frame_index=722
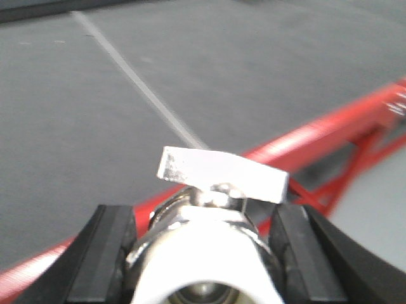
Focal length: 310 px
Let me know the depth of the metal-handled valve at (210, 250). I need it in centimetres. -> 8.3 cm
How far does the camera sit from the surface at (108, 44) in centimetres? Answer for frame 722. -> 96.5 cm
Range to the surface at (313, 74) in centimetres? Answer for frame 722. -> 79.4 cm
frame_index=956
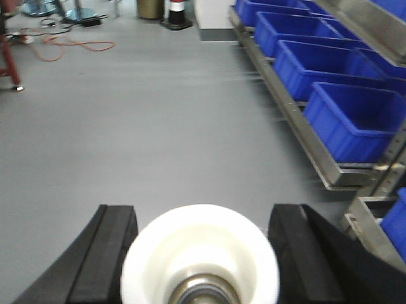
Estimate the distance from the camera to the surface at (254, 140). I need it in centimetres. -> 185.8 cm
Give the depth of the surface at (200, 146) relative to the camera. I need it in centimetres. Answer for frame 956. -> 178.3 cm
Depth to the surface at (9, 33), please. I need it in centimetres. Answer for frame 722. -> 99.0 cm
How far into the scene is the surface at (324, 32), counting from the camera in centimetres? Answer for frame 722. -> 88.4 cm
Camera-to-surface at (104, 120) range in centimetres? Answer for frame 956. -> 188.2 cm
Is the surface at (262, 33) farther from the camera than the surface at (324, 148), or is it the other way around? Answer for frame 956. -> the surface at (262, 33)
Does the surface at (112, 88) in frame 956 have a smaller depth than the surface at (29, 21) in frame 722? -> nope
